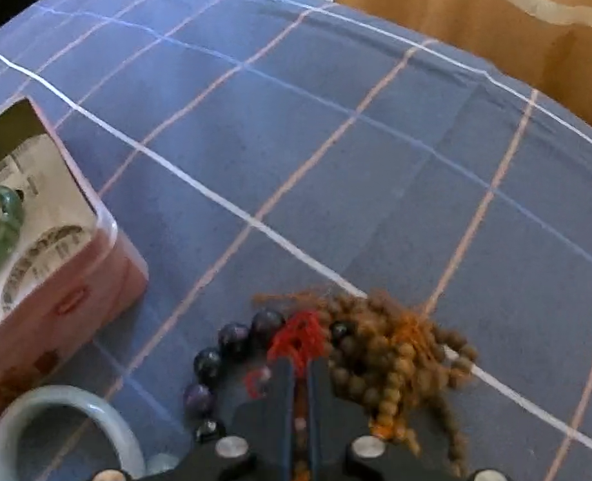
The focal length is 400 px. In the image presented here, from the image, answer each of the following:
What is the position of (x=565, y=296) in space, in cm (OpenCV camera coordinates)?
(13.2, 2.5, 16.0)

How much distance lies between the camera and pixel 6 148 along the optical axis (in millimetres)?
207

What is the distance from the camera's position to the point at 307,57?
250 millimetres

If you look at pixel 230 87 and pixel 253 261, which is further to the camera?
pixel 230 87

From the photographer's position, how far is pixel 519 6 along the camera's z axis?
0.41 metres

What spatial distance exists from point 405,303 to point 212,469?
0.12m

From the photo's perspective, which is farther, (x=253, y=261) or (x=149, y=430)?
(x=253, y=261)

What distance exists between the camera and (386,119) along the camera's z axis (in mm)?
218

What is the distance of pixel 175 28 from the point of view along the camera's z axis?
28.6 centimetres

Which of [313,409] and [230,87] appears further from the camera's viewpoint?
[230,87]

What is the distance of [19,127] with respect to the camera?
0.21 m

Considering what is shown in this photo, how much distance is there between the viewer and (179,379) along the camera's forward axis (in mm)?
151

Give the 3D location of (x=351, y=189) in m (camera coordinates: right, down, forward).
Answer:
(0.028, -0.025, 0.195)

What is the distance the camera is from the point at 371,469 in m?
0.07

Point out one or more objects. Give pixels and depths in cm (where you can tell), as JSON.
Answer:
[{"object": "dark purple bead bracelet", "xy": [212, 365]}, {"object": "red knot", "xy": [302, 340], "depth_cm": 14.0}]

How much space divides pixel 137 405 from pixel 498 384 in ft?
0.50

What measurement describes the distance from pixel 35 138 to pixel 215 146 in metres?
0.14

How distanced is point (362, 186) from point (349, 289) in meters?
0.06
